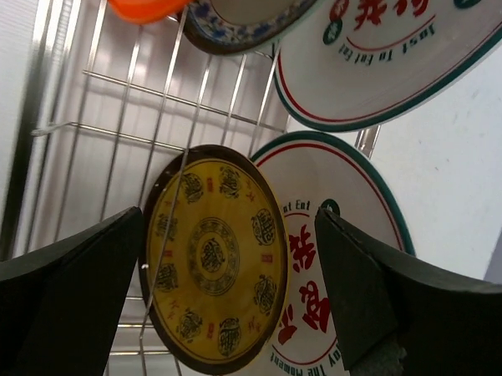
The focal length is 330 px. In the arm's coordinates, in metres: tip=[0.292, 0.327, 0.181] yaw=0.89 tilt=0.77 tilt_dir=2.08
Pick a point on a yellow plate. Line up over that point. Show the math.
Yellow plate: at (213, 255)
Where the gripper would land: (186, 177)
Offset right in the picture ≈ 0.012 m
Offset up in the picture ≈ -0.052 m
Picture right, in the arm's axes = (cos(yaw), sin(yaw)) = (cos(0.89), sin(0.89)) = (0.629, 0.777)
Picture up, in the arm's axes = (-sin(yaw), cos(yaw)) = (-0.777, 0.629)
Move = offset right × picture right + offset up × picture up = 0.012 × (0.629, 0.777) + (-0.052) × (-0.777, 0.629) = (0.048, -0.023) m
Target = tip + move = (0.292, 0.327) + (0.048, -0.023) = (0.340, 0.304) m
Distance to move = √(0.048² + (-0.023)²) = 0.053 m
Lined up before moving (within 0.02 m)? 0.053 ≥ 0.02, so no
